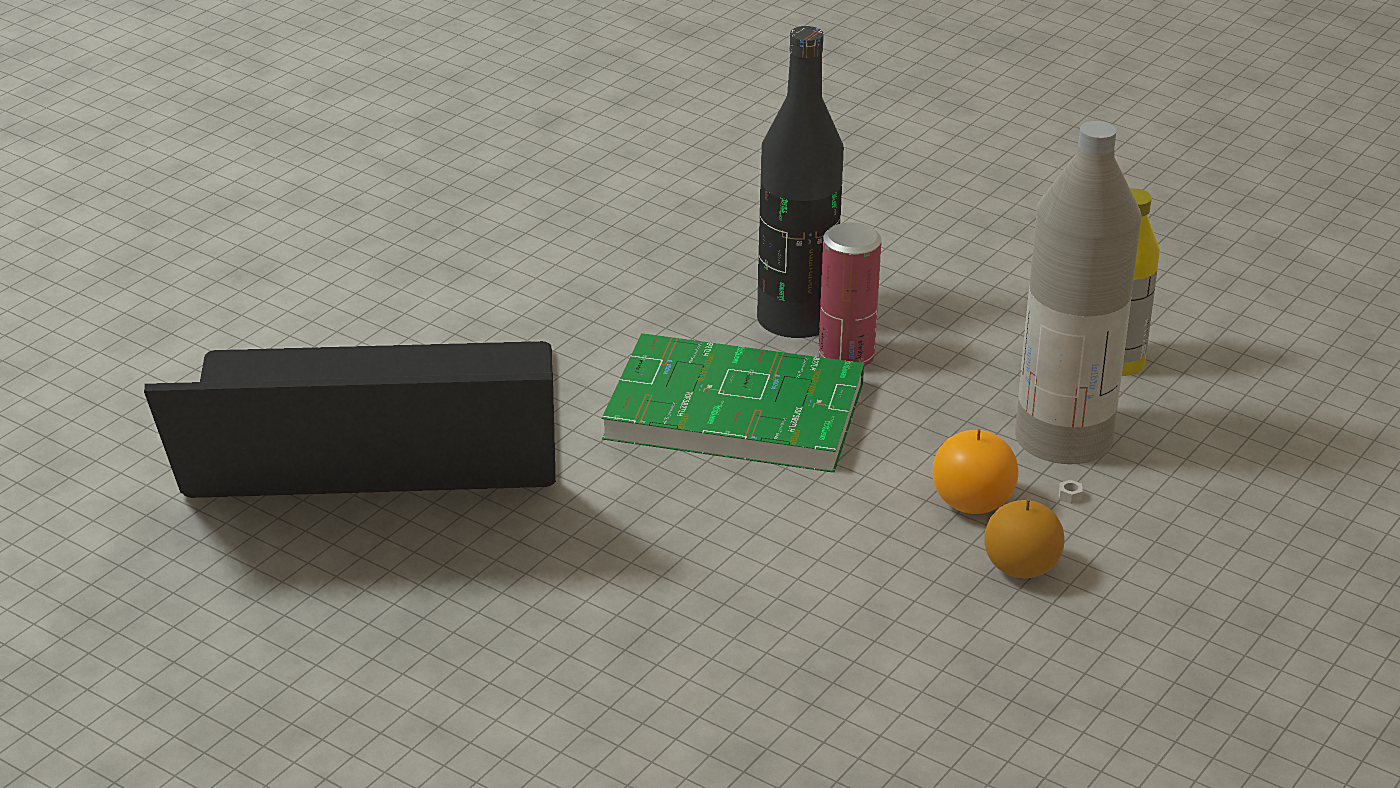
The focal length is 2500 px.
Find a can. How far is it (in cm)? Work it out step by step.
Pixel: (849, 293)
Endpoints: (845, 360), (853, 222)
Size in pixels = √((853 − 845)² + (360 − 222)²) = 138 px
Physical size ≈ 13.0 cm
Distance from the camera = focal length × physical size ÷ size in pixels = 2500 × 13.0 ÷ 138 = 235.5 cm
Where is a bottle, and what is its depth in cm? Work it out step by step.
Pixel: (1078, 305)
Endpoints: (1029, 286), (1130, 298)
Size in pixels = √((1130 − 1029)² + (298 − 286)²) = 102 px
Physical size ≈ 8.6 cm
Distance from the camera = focal length × physical size ÷ size in pixels = 2500 × 8.6 ÷ 102 = 210.8 cm
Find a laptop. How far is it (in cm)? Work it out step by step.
Pixel: (361, 420)
Endpoints: (156, 425), (553, 413)
Size in pixels = √((553 − 156)² + (425 − 413)²) = 397 px
Physical size ≈ 32.2 cm
Distance from the camera = focal length × physical size ÷ size in pixels = 2500 × 32.2 ÷ 397 = 202.8 cm
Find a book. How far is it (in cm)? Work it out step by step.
Pixel: (734, 402)
Endpoints: (617, 384), (851, 418)
Size in pixels = √((851 − 617)² + (418 − 384)²) = 236 px
Physical size ≈ 21.6 cm
Distance from the camera = focal length × physical size ÷ size in pixels = 2500 × 21.6 ÷ 236 = 228.8 cm
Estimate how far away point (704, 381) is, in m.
2.274
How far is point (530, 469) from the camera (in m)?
2.145
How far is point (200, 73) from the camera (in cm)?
282.4
